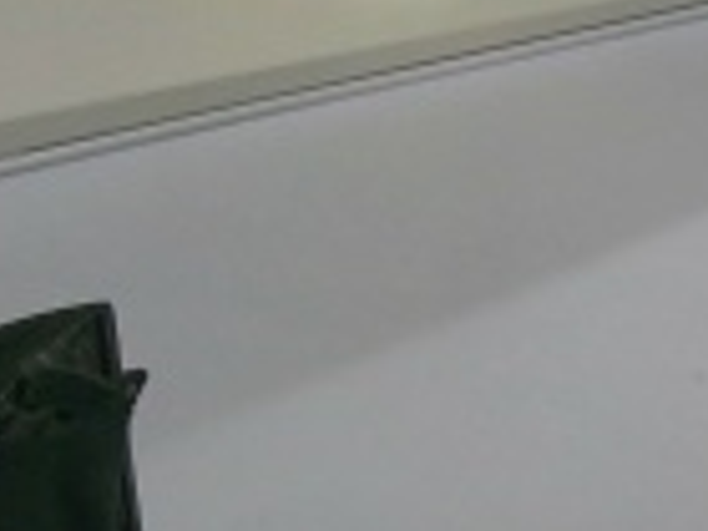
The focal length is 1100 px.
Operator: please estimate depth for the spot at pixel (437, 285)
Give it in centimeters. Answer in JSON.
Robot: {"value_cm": 25.5}
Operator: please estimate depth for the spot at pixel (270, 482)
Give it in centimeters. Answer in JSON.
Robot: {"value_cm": 20.4}
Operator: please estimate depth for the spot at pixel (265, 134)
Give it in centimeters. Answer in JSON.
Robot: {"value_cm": 29.1}
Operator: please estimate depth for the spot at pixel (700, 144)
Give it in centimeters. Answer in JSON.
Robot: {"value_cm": 32.9}
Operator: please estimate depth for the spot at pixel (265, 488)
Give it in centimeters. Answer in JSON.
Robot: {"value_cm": 20.3}
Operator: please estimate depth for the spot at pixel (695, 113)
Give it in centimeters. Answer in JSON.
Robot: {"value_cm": 34.4}
